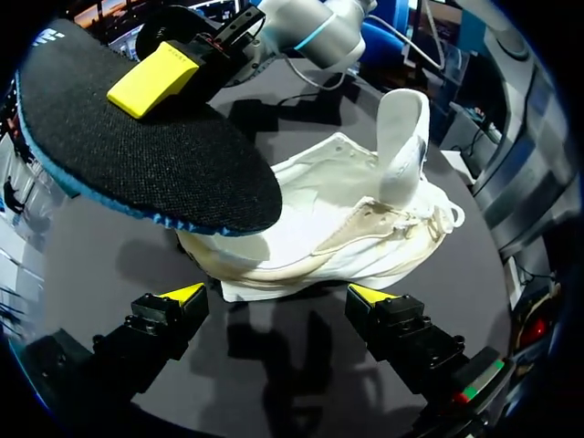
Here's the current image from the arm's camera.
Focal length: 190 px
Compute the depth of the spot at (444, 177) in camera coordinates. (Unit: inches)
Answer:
The spot at (444, 177) sits about 10.6 inches away.
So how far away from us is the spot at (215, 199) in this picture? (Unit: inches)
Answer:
The camera is 2.6 inches from the spot at (215, 199).
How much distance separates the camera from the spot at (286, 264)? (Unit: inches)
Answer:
Its depth is about 4.6 inches.
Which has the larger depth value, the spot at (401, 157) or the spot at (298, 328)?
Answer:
The spot at (298, 328), I'd say.
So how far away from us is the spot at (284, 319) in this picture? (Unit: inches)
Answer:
About 6.6 inches from the camera.
